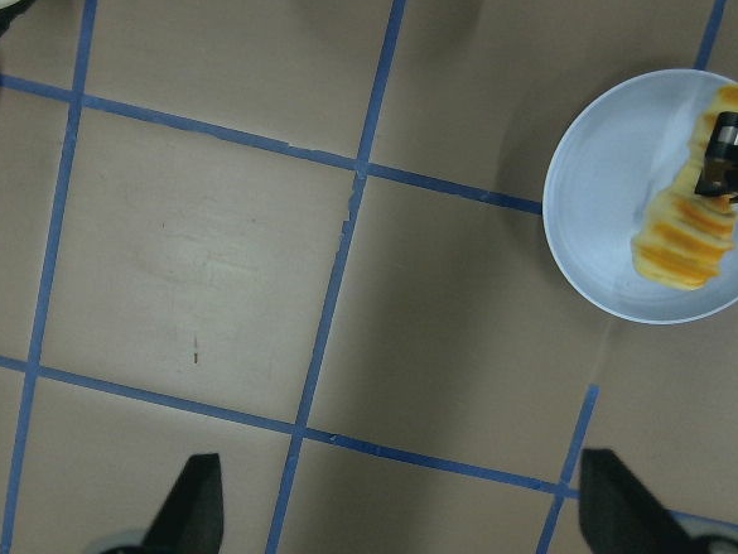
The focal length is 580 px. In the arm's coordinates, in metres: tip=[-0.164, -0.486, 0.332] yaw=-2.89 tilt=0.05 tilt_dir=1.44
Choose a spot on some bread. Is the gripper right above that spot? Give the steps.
Bread: pixel (683, 241)
Going straight down, the gripper lands at: (373, 260)
Offset right in the picture ≈ 0.219 m
Offset up in the picture ≈ 0.024 m
Picture right, in the arm's axes = (cos(yaw), sin(yaw)) = (cos(-2.89), sin(-2.89)) = (-0.969, -0.249)
Picture up, in the arm's axes = (-sin(yaw), cos(yaw)) = (0.249, -0.969)
Move = offset right × picture right + offset up × picture up = 0.219 × (-0.969, -0.249) + 0.024 × (0.249, -0.969) = (-0.206, -0.078) m
Goal = tip + move = (-0.164, -0.486) + (-0.206, -0.078) = (-0.370, -0.564) m
Length of the move = √((-0.206)² + (-0.078)²) = 0.220 m
Lined up (within 0.02 m)? 0.220 ≥ 0.02, so no
